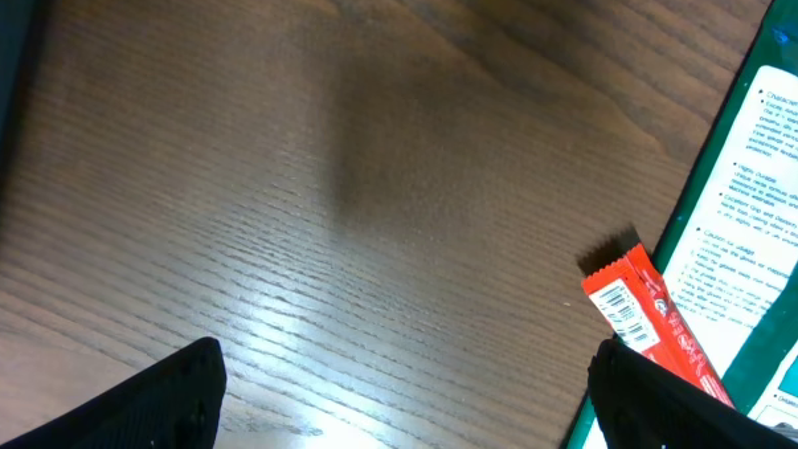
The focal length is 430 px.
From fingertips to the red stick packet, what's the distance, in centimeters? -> I estimate 13.7 centimetres.
